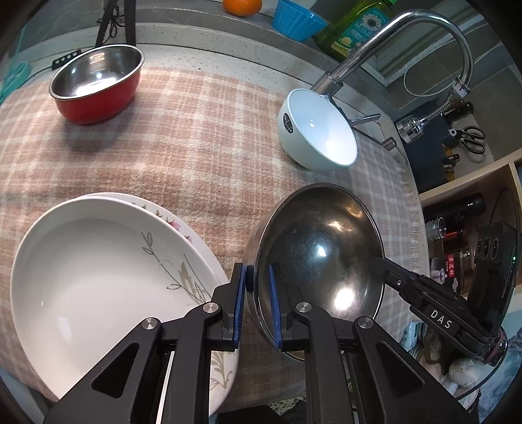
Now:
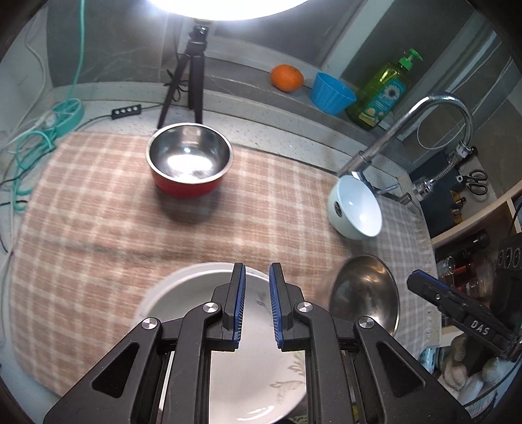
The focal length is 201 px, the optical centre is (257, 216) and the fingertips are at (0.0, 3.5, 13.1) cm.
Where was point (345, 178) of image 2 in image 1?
[302, 92]
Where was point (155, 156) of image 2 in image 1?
[62, 87]
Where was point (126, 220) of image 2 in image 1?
[33, 160]
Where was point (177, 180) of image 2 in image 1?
[68, 98]
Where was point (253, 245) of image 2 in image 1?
[160, 170]
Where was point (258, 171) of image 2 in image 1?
[189, 89]
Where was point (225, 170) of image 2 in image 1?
[125, 78]
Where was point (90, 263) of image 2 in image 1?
[3, 214]
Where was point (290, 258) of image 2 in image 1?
[214, 189]
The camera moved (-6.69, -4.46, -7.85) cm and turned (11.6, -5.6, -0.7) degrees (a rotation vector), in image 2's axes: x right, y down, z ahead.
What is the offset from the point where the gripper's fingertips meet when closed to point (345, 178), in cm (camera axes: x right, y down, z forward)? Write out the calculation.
Same point in image 1: (302, 92)
Lens distortion: too large to triangulate
Estimated depth ≈ 30.2 cm
Right of the camera ≈ 14.2 cm
Down from the camera ≈ -6.2 cm
From the fingertips = (right, down, depth) - fingertips = (14.2, -6.2, 30.2) - (0.0, 3.5, 13.1) = (14.2, -9.7, 17.1) cm
Between the fingers? no
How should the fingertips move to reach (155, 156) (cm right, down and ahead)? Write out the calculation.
Same point in image 1: (62, 87)
Lens distortion: too large to triangulate
Estimated depth ≈ 22.6 cm
Right of the camera ≈ -13.1 cm
Down from the camera ≈ -7.7 cm
From the fingertips = (right, down, depth) - fingertips = (-13.1, -7.7, 22.6) - (0.0, 3.5, 13.1) = (-13.1, -11.2, 9.5) cm
Between the fingers? no
